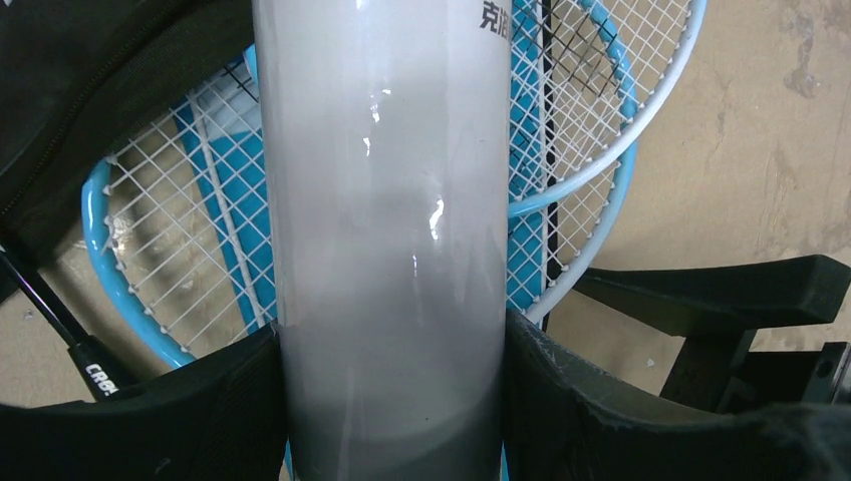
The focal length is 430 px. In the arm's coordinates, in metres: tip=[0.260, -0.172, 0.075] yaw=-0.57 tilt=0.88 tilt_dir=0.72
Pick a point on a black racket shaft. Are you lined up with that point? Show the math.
Black racket shaft: pixel (92, 368)
Where the gripper would land if it went straight down: (409, 317)
Gap right in the image ~ -0.108 m
Gap up in the image ~ -0.022 m
Image right, in the arm's axes = (cos(yaw), sin(yaw)) = (cos(-0.57), sin(-0.57)) = (0.842, -0.540)
Image up, in the arm's axes = (-sin(yaw), cos(yaw)) = (0.540, 0.842)
Move = gap right * image right + gap up * image up = -0.108 * (0.842, -0.540) + (-0.022) * (0.540, 0.842) = (-0.103, 0.040) m
Goal = tip + move = (0.260, -0.172) + (-0.103, 0.040) = (0.157, -0.132) m
Length of the move = sqrt((-0.103)**2 + 0.040**2) = 0.110 m
Lined up (within 0.02 m)? 0.110 >= 0.02, so no
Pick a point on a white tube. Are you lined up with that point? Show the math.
White tube: pixel (386, 181)
Where the gripper would land if it went straight down: (409, 317)
Gap right in the image ~ -0.022 m
Gap up in the image ~ 0.037 m
Image right, in the arm's axes = (cos(yaw), sin(yaw)) = (cos(-0.57), sin(-0.57)) = (0.842, -0.540)
Image up, in the arm's axes = (-sin(yaw), cos(yaw)) = (0.540, 0.842)
Move = gap right * image right + gap up * image up = -0.022 * (0.842, -0.540) + 0.037 * (0.540, 0.842) = (0.001, 0.043) m
Goal = tip + move = (0.260, -0.172) + (0.001, 0.043) = (0.261, -0.129) m
Length of the move = sqrt(0.001**2 + 0.043**2) = 0.043 m
Lined up (within 0.02 m)? 0.043 >= 0.02, so no
